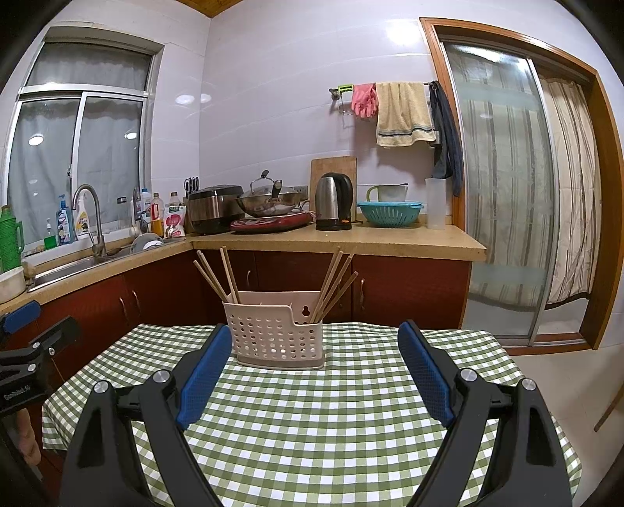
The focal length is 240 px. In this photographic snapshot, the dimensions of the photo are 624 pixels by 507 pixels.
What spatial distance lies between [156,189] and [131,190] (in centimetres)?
21.1

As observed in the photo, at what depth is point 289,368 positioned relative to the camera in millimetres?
436

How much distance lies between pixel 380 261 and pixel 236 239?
21.02 inches

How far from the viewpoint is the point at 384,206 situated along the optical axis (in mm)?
897

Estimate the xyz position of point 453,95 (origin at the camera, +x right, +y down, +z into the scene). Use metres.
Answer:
(0.703, -0.841, 0.826)

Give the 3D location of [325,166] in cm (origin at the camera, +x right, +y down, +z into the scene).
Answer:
(6.3, -51.5, 120.7)

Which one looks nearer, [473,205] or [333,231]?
[333,231]

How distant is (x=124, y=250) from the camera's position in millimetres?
911

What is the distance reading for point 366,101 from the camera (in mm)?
944

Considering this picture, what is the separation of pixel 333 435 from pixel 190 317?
0.93 metres

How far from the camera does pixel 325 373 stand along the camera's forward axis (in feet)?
1.40

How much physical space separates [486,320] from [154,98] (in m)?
2.76

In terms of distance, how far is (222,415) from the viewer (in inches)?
12.37

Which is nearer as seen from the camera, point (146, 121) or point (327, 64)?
point (327, 64)

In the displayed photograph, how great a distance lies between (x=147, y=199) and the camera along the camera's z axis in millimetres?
1147

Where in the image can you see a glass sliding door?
[503, 203]

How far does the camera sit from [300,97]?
1167mm

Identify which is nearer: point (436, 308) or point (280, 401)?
point (280, 401)
